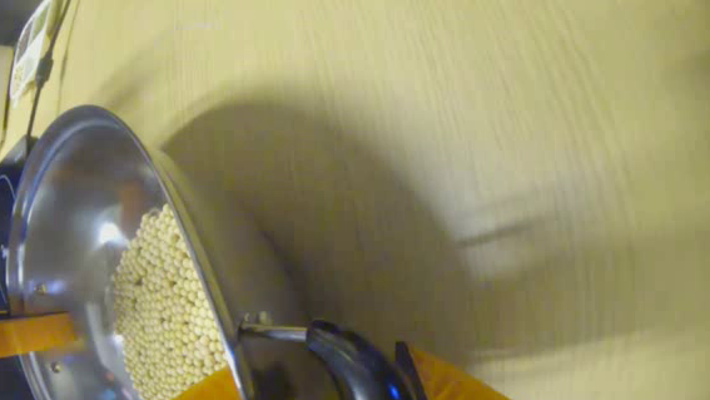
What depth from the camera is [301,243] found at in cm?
20.7

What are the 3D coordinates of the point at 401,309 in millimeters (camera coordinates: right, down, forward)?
(22, 58, 181)

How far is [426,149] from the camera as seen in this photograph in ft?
0.57

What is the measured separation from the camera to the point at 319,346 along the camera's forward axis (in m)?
0.10

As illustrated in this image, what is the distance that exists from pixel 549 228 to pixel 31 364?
37.3 cm

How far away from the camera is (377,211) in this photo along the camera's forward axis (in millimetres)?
187

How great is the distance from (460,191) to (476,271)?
40mm

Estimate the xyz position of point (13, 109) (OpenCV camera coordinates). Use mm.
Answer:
(-593, -176, 491)

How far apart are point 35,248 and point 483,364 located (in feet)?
1.05

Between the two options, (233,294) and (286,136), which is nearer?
(233,294)

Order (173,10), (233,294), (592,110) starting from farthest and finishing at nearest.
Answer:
1. (173,10)
2. (592,110)
3. (233,294)

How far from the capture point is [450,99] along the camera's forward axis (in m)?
0.17

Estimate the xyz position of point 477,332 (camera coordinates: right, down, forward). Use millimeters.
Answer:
(55, 67, 164)

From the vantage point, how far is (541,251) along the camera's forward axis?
0.15 meters

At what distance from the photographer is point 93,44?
33.7cm

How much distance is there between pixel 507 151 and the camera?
15.8 cm

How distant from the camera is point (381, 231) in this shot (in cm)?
18.6

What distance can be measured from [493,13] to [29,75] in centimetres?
59.8

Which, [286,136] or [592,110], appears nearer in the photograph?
[592,110]

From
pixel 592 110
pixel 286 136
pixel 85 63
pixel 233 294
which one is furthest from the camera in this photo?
pixel 85 63

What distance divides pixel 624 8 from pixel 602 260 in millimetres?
124

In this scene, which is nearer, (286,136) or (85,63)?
(286,136)

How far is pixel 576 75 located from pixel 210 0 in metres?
0.24
